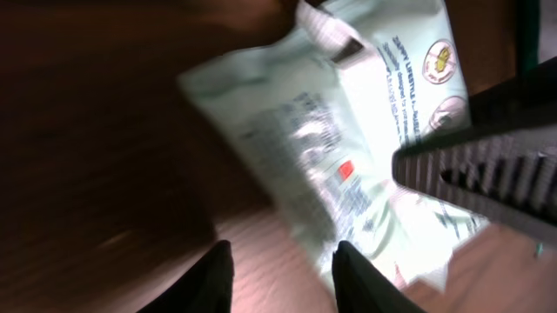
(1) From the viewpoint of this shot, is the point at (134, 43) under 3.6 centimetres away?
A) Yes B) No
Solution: B)
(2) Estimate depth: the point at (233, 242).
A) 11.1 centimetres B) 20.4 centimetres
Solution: A)
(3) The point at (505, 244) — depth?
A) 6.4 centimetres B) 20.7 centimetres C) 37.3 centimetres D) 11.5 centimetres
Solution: B)
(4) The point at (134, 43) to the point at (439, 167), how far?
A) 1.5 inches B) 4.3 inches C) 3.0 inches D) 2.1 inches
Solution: B)
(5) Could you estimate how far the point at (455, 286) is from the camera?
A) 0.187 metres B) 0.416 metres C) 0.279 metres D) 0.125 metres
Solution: A)
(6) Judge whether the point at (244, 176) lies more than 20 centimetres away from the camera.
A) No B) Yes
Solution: A)
